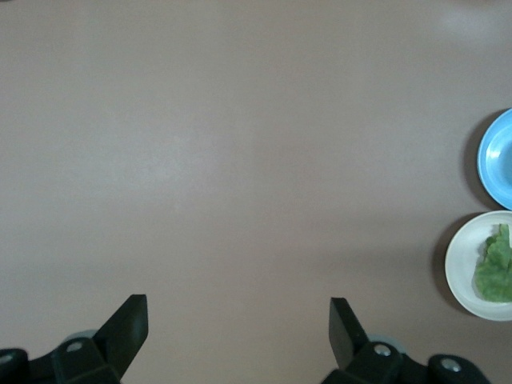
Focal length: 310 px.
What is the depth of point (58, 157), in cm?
59.1
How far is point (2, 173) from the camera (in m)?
0.595
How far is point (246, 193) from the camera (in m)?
0.582
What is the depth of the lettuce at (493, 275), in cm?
56.8
